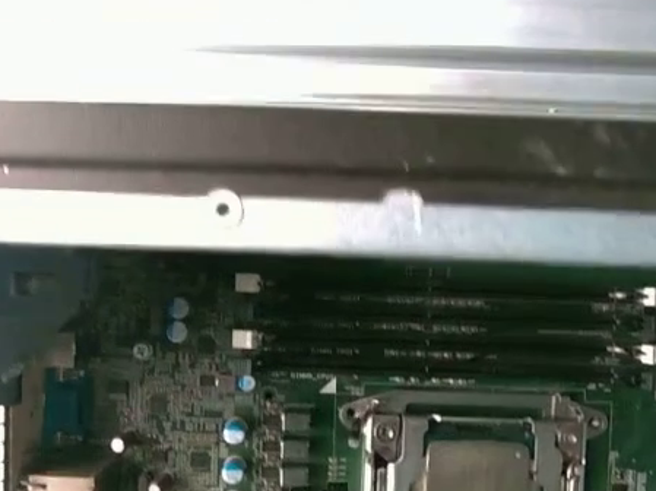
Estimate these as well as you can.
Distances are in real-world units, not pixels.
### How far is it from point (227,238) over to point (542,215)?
41mm

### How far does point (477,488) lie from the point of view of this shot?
214mm

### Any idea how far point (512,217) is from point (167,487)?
184mm

